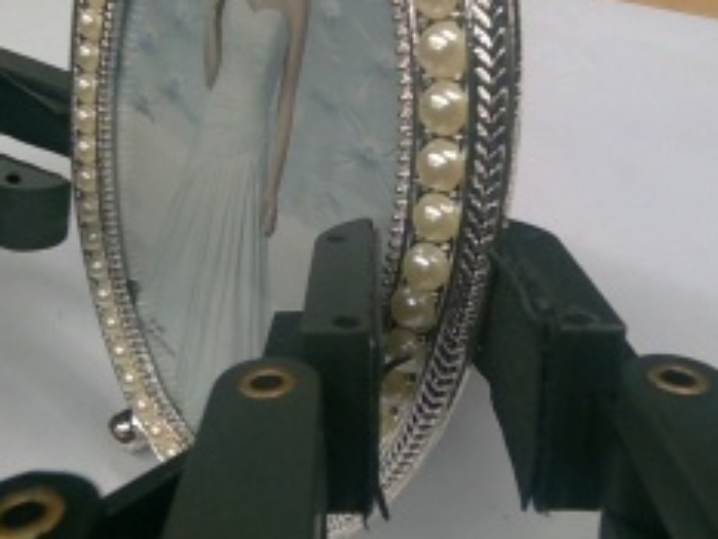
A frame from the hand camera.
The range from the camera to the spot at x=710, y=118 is 275 mm.
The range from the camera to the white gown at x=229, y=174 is 140 mm.
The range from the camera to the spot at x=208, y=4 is 131 mm.
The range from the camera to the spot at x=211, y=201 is 147 mm.
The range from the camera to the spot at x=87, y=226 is 174 mm.
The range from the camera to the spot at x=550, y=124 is 284 mm.
